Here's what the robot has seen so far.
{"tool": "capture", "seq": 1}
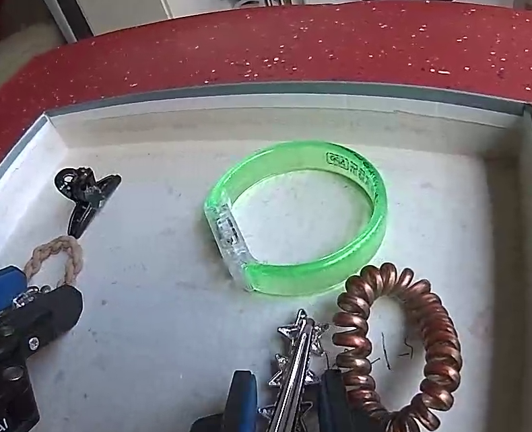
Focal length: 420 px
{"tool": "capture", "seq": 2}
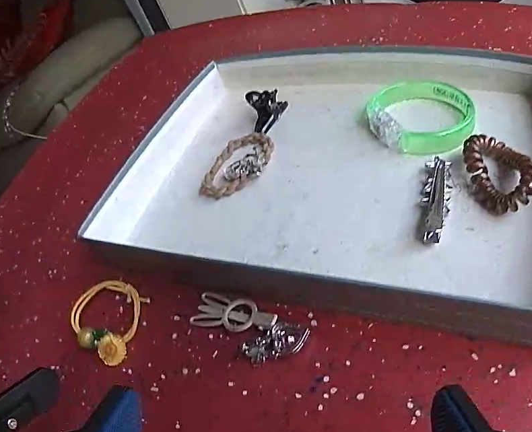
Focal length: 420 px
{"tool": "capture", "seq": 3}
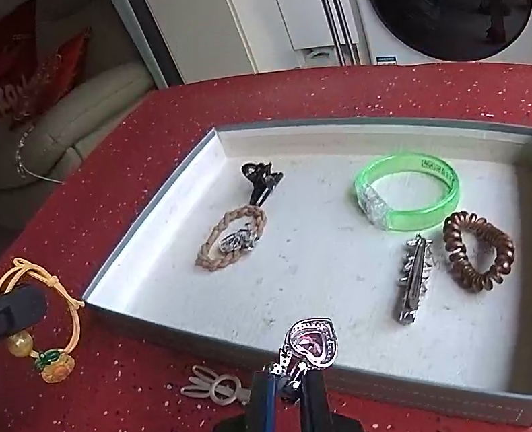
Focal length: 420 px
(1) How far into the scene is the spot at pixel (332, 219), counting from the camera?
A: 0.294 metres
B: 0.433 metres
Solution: A
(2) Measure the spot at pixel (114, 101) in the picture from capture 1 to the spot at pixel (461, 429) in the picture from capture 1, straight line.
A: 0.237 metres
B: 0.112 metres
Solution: A
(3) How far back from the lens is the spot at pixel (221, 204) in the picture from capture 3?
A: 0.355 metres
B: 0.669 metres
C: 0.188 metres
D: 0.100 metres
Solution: A
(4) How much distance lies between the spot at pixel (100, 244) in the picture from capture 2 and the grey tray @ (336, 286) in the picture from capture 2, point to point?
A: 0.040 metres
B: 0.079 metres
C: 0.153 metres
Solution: C
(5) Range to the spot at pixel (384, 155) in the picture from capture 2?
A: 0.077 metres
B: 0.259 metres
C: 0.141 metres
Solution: B
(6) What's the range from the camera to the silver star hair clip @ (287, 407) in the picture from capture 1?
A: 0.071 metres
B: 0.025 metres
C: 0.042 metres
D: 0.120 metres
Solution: D
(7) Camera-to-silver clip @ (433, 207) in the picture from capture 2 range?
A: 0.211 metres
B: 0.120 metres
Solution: A
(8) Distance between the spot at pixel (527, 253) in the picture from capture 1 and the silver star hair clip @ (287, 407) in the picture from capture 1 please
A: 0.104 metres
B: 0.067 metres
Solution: A
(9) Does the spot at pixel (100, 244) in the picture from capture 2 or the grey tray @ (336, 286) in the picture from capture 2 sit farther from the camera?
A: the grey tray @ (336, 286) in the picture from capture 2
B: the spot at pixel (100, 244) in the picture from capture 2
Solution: B
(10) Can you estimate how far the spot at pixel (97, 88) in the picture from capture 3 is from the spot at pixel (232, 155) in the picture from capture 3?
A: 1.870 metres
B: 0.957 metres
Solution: B
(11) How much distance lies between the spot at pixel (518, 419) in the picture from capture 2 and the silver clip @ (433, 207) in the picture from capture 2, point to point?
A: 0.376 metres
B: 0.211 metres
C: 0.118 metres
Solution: C
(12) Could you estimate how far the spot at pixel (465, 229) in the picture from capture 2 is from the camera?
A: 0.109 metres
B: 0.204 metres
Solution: B
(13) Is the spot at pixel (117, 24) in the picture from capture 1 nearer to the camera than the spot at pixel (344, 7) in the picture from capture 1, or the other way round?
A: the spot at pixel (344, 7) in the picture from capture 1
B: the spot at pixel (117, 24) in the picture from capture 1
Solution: A
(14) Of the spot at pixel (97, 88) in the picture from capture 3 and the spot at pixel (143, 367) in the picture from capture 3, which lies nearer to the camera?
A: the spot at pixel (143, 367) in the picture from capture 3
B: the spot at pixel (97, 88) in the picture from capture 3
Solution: A
